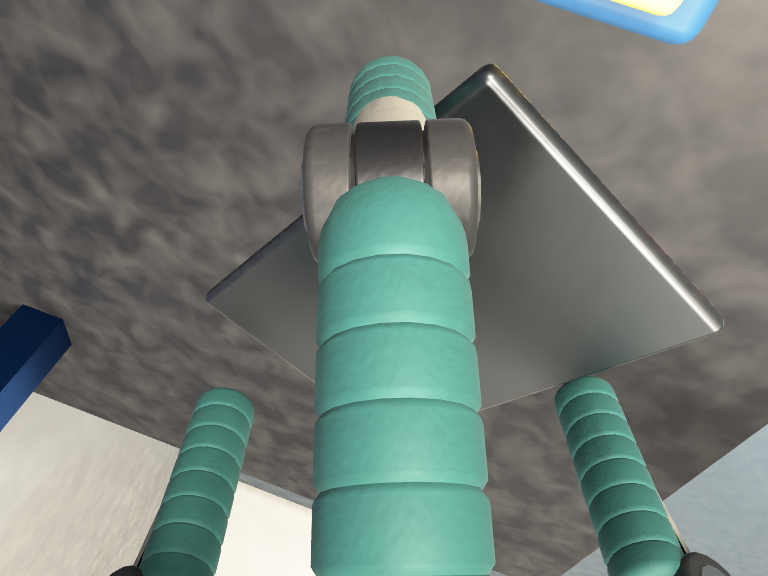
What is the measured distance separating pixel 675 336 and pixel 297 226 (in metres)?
0.080

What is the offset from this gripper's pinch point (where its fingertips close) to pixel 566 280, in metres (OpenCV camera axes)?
(0.032, -0.011, -0.010)

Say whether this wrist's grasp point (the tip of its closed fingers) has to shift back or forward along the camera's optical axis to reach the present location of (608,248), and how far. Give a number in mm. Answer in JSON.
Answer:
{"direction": "back", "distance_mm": 18}

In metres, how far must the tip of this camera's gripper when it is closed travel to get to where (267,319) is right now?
0.044

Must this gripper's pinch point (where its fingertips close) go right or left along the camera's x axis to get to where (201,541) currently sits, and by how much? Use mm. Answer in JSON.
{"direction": "left", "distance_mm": 38}

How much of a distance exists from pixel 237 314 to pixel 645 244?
10.0 cm

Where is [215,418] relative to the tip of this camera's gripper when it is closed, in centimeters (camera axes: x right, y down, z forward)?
(-4.1, 1.9, 0.7)

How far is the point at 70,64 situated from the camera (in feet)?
1.712

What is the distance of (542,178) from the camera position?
10.8 centimetres

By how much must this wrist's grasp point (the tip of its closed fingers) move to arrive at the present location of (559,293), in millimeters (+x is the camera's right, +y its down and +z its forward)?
(32, -9, -7)

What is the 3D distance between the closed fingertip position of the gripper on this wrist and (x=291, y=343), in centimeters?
4.4

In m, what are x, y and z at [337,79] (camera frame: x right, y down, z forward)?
(-0.034, -0.150, 0.455)

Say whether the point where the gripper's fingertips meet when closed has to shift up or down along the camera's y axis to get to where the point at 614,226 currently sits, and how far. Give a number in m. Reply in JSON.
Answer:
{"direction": "up", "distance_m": 0.021}

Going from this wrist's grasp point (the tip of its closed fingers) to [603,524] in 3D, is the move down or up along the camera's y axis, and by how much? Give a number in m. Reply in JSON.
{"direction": "down", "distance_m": 0.035}

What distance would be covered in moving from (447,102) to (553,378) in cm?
7.2

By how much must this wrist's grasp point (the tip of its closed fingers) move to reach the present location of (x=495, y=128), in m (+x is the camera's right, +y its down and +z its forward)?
(0.015, -0.036, -0.029)

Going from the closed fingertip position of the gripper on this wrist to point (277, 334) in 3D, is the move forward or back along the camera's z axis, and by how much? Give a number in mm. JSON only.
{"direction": "forward", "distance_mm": 32}

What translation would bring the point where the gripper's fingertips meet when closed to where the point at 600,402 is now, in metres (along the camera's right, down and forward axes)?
(0.044, 0.015, 0.006)

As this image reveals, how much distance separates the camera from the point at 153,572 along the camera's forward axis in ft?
0.366

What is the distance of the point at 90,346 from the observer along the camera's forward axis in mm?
877
